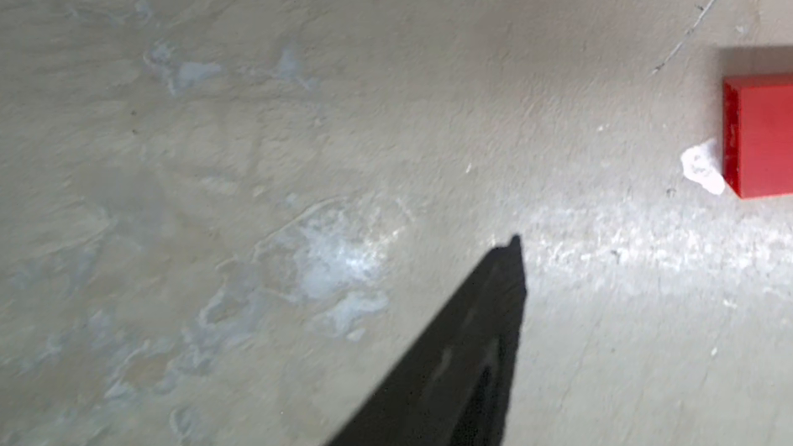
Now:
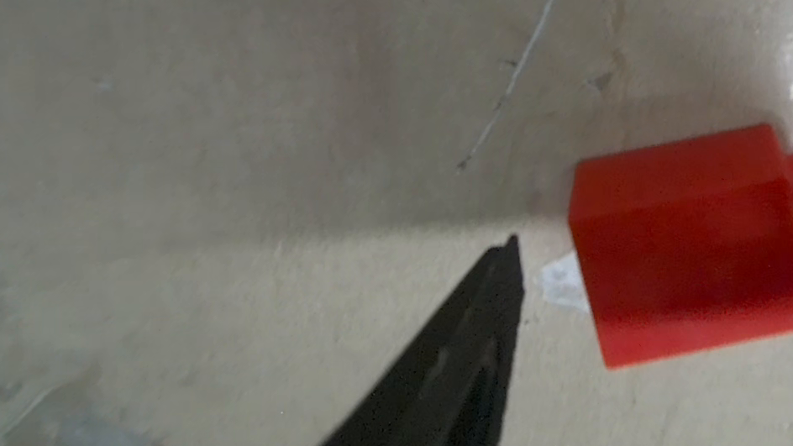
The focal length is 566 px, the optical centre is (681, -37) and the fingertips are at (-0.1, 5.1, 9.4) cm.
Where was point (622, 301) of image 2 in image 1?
[745, 160]
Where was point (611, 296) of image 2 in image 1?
[739, 157]
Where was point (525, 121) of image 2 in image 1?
[700, 45]
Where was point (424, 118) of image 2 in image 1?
[645, 33]
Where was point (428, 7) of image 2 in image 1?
out of view
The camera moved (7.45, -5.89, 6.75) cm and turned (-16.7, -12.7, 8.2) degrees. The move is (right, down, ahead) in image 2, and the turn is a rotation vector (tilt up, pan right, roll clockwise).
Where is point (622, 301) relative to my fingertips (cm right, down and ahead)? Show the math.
In image 1: (745, 160)
Lens distortion: small
Corrected for the turn = (745, 160) rotated by (16.7, 12.7, -8.2) degrees = (887, -27)
Parallax in y = -27 - 301 = -328 px
Pixels from centre = -27 - (-37) = 10 px
Depth = (focal length * move down - pixels from centre * move ahead) / parallax = (566 * (-5.89) - 10 * 6.75) / (-328) = (-3333.74 - 67.5) / (-328) = -3401.24 / (-328) = 10.4 cm
Right of the camera ≈ -1.1 cm
Down from the camera ≈ 5.8 cm
Offset = (right, down, depth) - fingertips = (-1.1, 5.8, 10.4) - (-0.1, 5.1, 9.4) = (-1.0, 0.7, 1.0) cm
Would closing now pinch that exact spot? maybe
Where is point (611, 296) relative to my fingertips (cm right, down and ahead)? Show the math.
In image 1: (739, 157)
Lens distortion: small
Corrected for the turn = (739, 157) rotated by (16.7, 12.7, -8.2) degrees = (881, -29)
Parallax in y = -29 - 296 = -325 px
Pixels from centre = -29 - (-37) = 8 px
Depth = (focal length * move down - pixels from centre * move ahead) / parallax = (566 * (-5.89) - 8 * 6.75) / (-325) = (-3333.74 - 54) / (-325) = -3387.74 / (-325) = 10.4 cm
Right of the camera ≈ -1.3 cm
Down from the camera ≈ 5.8 cm
Offset = (right, down, depth) - fingertips = (-1.3, 5.8, 10.4) - (-0.1, 5.1, 9.4) = (-1.2, 0.7, 1.0) cm
Would closing now pinch that exact spot? maybe
